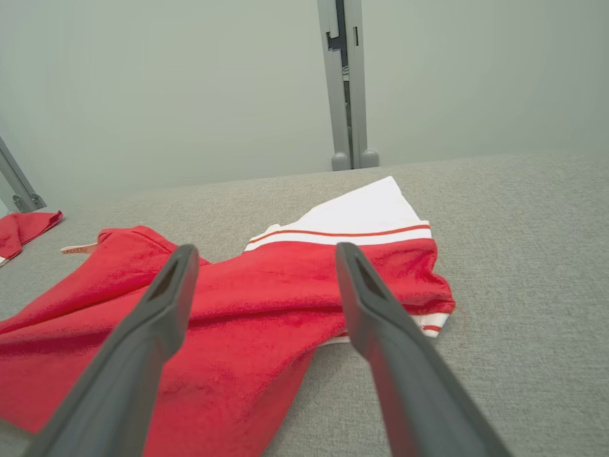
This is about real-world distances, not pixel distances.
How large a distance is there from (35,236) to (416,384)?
0.59 meters

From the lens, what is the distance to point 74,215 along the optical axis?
1.714ft

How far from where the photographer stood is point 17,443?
0.752 ft

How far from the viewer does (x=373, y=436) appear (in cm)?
21.4

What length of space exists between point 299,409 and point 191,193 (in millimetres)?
375

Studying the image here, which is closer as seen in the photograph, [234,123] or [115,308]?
[115,308]

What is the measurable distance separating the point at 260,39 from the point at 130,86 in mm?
350

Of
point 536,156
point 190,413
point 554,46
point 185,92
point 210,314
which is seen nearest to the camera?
point 190,413

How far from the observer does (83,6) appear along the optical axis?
2.348ft

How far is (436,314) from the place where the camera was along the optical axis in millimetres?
256

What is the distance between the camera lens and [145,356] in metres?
0.07

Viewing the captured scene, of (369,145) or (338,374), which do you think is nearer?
(338,374)

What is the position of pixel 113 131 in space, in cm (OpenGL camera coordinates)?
(-52.1, 26.8, -88.6)

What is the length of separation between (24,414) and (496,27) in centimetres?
89.6

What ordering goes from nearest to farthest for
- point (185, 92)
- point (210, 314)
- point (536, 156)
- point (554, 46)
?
point (210, 314) < point (536, 156) < point (554, 46) < point (185, 92)

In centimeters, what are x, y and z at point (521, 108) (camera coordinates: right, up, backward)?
(44.6, 25.0, -77.3)

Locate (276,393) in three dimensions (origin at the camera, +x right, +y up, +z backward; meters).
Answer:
(-0.017, -0.101, -0.211)

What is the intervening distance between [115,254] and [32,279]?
221 mm

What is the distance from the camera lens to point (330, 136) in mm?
860

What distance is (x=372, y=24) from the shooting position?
715mm

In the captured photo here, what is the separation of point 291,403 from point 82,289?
173mm

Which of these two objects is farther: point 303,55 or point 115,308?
point 303,55

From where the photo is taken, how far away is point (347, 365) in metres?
0.25
